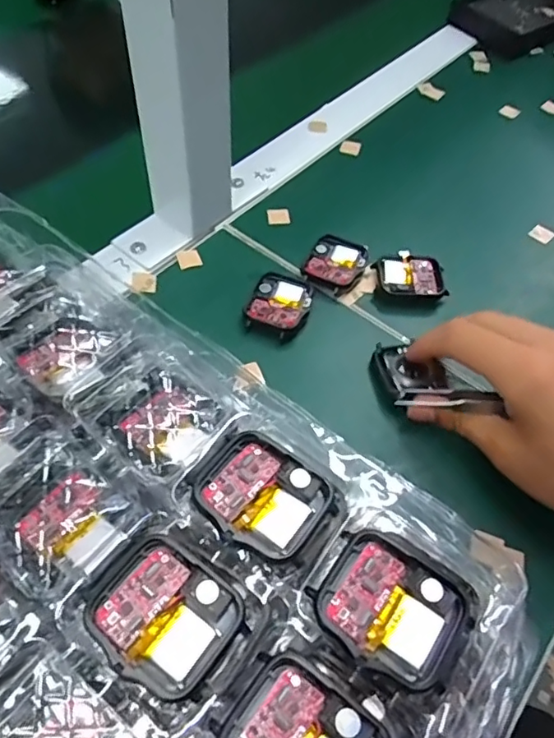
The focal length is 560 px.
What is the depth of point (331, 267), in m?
0.377
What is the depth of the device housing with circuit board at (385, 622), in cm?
18.2
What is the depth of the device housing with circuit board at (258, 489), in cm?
20.0
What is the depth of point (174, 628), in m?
0.175
